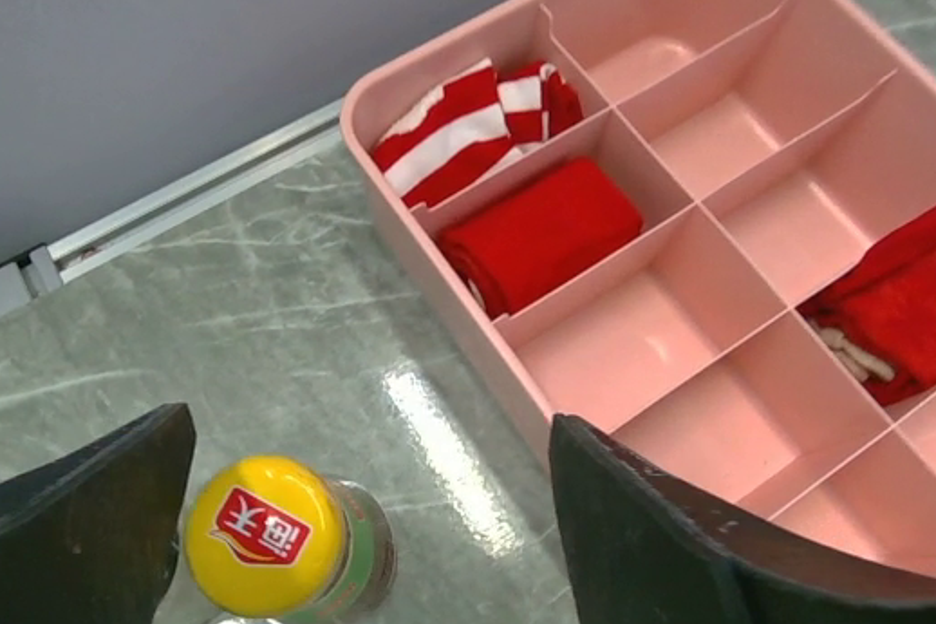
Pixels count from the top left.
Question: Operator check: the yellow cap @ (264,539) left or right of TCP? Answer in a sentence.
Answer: To grasp the yellow cap @ (264,539), the jaws have to slide left.

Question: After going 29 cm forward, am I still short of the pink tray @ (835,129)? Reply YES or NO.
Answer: NO

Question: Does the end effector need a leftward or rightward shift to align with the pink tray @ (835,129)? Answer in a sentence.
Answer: To reach the pink tray @ (835,129), the hand has to go right.

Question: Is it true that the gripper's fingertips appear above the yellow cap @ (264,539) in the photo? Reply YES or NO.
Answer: YES.

